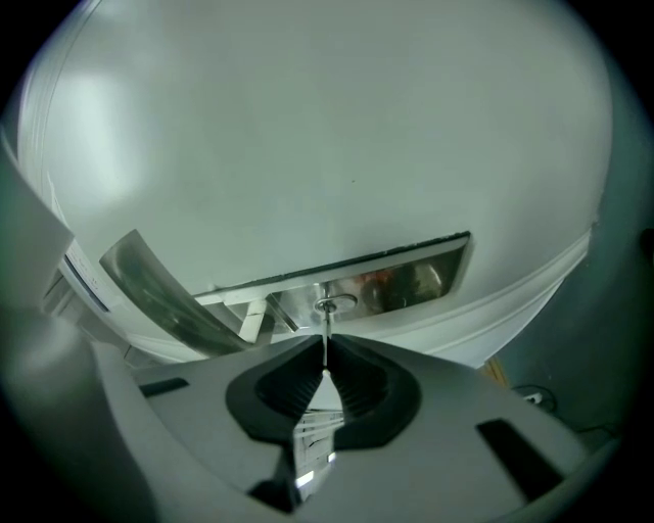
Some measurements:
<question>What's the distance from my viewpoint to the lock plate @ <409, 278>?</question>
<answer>Approximately 12.0 centimetres.</answer>
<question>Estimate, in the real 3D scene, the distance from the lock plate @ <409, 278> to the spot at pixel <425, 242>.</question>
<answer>My estimate is 3.2 centimetres.</answer>
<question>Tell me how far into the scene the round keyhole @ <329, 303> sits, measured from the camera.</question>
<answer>The camera is 13.3 centimetres from the round keyhole @ <329, 303>.</answer>
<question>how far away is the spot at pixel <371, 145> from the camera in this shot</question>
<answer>7.3 centimetres or so.</answer>
